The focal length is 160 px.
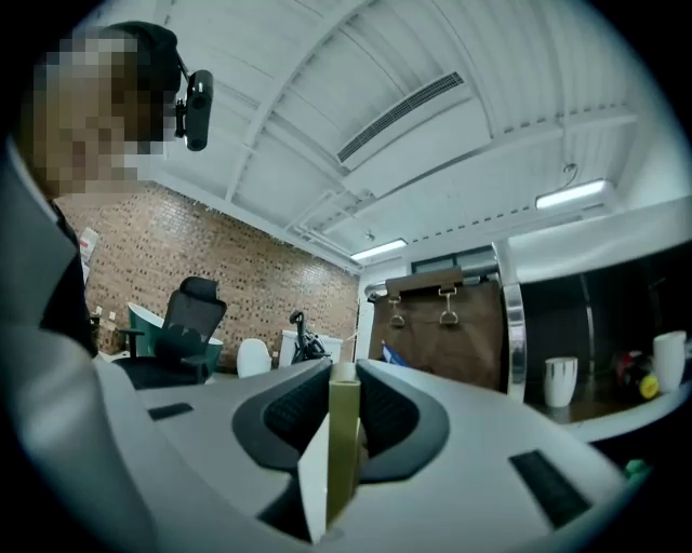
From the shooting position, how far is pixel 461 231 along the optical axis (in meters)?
2.623

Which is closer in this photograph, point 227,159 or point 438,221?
point 227,159

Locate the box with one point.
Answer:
(342, 432)

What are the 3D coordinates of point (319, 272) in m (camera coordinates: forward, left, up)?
(3.462, 0.546, 0.055)

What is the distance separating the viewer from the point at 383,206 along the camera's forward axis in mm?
2412

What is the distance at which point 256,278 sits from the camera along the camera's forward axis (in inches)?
100.86

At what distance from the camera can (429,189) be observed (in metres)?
1.964

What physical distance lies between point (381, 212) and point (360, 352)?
115.45 inches

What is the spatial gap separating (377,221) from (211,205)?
2876 millimetres

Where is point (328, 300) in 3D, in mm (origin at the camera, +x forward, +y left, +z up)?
(3485, 363, -554)

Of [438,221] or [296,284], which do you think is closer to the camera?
[438,221]

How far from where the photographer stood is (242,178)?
2087 mm

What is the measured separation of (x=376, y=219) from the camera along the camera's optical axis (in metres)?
2.714

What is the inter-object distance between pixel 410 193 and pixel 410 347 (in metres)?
2.363

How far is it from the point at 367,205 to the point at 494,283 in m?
2.308

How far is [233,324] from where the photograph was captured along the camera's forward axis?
2170 millimetres

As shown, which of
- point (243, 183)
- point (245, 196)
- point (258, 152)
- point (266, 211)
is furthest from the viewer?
point (266, 211)

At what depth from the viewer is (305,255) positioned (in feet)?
10.840
